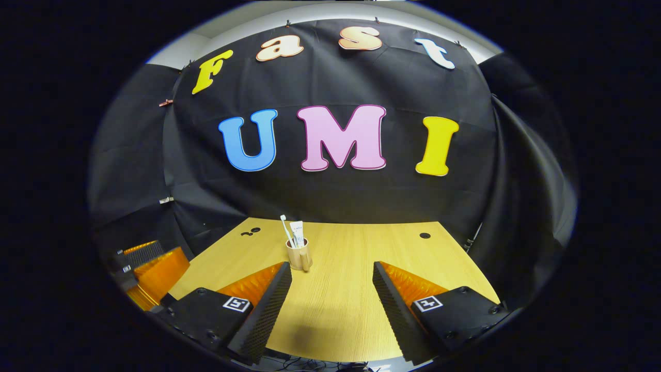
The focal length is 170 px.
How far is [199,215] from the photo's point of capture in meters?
0.664

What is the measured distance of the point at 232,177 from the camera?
69.1 cm

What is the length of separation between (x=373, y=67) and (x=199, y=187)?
3.183 ft

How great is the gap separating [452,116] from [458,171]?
0.269m

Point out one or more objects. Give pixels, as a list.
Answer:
- cup (298, 256)

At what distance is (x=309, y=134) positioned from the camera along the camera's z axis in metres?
0.589

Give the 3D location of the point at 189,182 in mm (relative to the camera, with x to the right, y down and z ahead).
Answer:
(-687, -43, 582)

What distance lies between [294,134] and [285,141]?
0.049 metres

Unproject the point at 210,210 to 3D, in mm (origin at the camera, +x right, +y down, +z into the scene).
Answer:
(-617, 113, 683)

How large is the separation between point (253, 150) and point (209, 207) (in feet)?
1.353

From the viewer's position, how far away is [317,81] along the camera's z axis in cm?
49.5

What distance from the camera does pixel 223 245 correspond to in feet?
1.926

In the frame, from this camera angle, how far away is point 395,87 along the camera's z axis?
469mm

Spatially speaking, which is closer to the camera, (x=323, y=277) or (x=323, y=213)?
(x=323, y=277)

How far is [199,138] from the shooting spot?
1.814ft

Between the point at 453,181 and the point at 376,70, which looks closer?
the point at 376,70

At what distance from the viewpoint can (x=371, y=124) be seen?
0.553 metres
